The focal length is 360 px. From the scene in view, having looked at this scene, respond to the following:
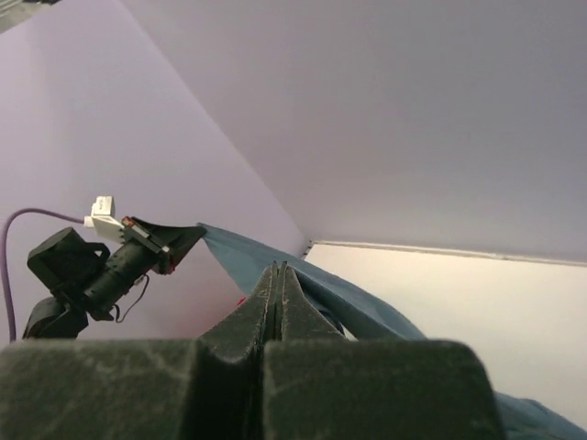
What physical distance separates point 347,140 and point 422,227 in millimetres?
300

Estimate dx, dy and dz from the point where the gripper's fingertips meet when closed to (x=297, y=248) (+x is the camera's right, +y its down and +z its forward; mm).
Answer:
(12, 76, 1130)

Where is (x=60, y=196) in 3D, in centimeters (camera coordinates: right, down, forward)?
(-51.9, -5.6, 78.7)

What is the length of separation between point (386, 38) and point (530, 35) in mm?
209

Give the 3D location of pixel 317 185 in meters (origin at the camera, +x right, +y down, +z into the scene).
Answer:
(0.061, -0.103, 1.022)

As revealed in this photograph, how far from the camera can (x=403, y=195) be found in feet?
2.840

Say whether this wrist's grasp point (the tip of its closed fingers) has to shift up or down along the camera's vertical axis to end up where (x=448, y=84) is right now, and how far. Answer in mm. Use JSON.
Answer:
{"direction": "up", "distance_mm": 251}

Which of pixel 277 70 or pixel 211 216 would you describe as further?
pixel 211 216

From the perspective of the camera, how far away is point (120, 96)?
2.831 feet

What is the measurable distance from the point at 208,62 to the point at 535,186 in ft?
2.511

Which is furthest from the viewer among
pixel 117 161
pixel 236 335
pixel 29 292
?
pixel 117 161

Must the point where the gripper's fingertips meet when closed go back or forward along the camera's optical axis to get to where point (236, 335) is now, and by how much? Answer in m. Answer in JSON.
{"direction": "back", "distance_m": 0.073}

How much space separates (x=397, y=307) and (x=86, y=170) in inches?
31.40

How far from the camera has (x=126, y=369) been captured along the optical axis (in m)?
0.032

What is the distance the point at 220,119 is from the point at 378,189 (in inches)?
19.32

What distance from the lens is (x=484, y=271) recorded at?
0.812m

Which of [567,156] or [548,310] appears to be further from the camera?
[548,310]

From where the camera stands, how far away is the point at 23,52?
0.733 metres

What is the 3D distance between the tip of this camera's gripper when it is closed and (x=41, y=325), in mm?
472

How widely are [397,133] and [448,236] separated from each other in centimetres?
31.8

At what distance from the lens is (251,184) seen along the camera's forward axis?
113.5 centimetres

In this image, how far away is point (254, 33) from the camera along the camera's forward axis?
2.416 feet

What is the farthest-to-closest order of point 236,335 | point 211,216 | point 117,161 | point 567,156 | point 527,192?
point 211,216
point 117,161
point 527,192
point 567,156
point 236,335

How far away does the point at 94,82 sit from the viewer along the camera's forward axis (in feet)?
2.697

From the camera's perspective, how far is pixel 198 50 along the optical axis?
0.863 meters

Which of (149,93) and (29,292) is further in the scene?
(149,93)

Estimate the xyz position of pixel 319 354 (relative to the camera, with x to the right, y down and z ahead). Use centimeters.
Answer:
(0.2, 1.2, 3.3)
